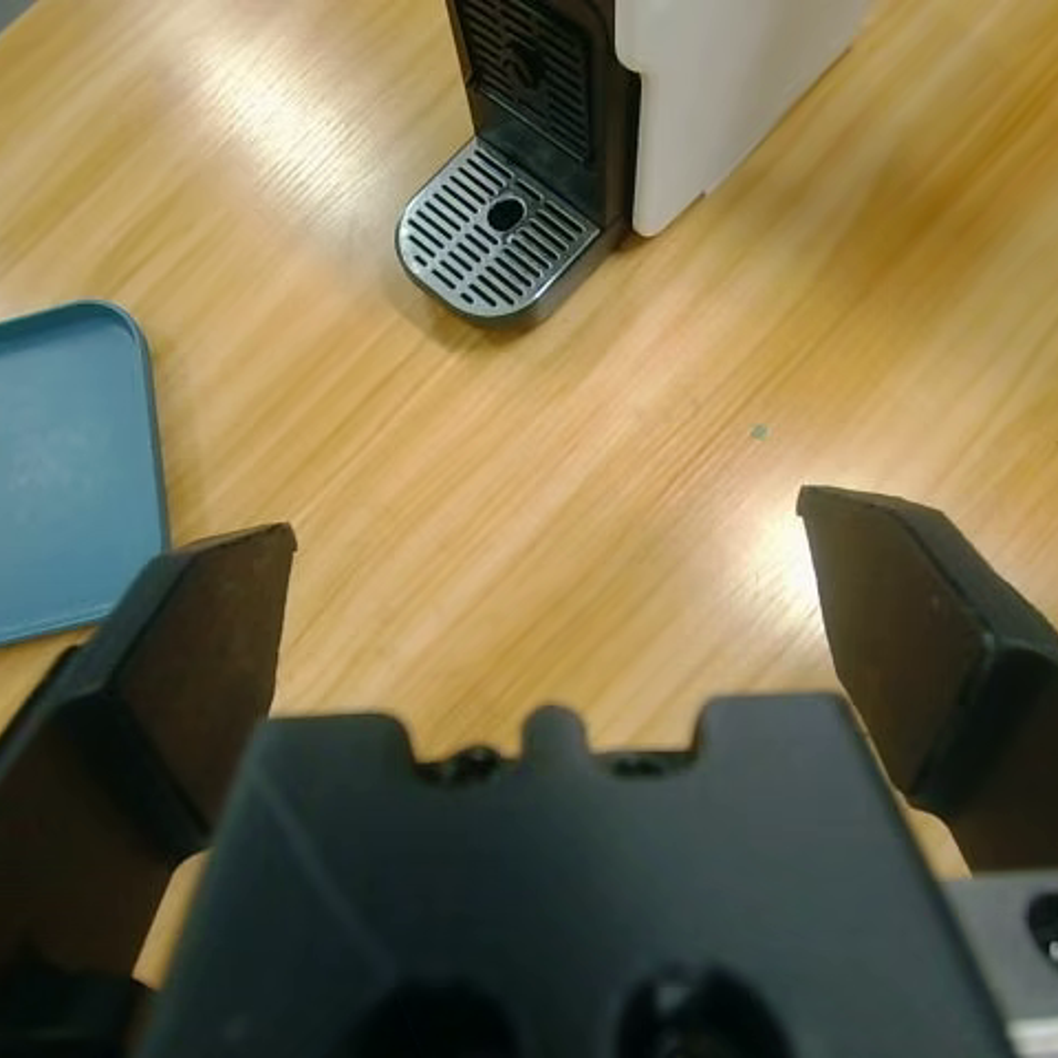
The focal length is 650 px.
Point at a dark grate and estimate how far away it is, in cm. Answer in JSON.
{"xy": [527, 54], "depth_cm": 24.8}
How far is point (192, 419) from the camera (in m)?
0.332
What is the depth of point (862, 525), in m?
0.101
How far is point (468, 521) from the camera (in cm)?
31.2
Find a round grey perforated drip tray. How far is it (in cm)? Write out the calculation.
Pixel: (488, 241)
Endpoints: (419, 192), (558, 287)
Size in the image = √((558 - 419)² + (287 - 192)²) = 168 px
Real size ≈ 8.5 cm
Depth = focal length × real size / size in the image = 650 × 8.5 / 168 = 32.9 cm
